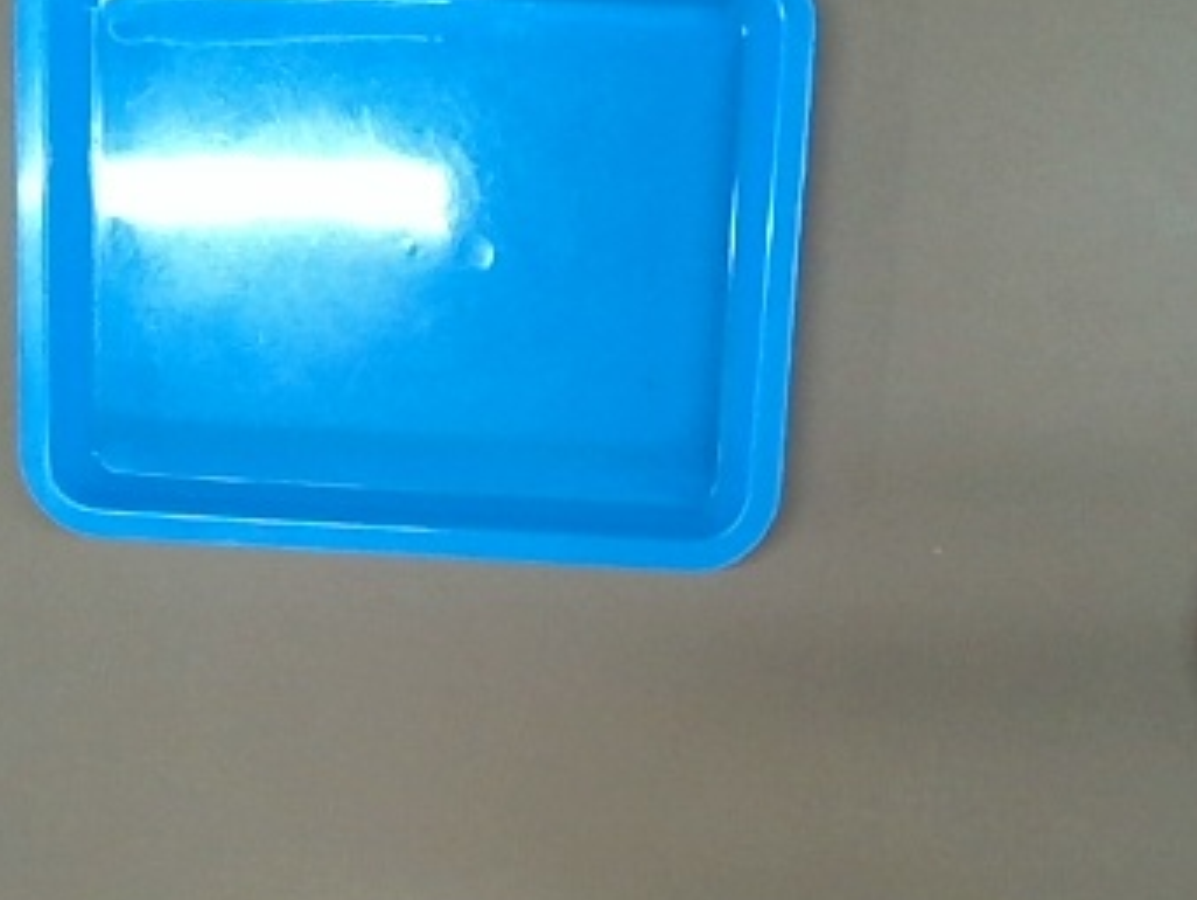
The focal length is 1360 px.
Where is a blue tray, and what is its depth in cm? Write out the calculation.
Pixel: (57, 218)
Opposite edges: (20, 222), (796, 257)
Size in the image = √((796 - 20)² + (257 - 222)²) = 777 px
True size ≈ 32.9 cm
Distance from the camera = focal length · true size / size in the image = 1360 · 32.9 / 777 = 57.6 cm
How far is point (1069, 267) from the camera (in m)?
0.590
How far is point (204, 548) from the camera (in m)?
0.622
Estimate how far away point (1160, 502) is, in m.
0.605
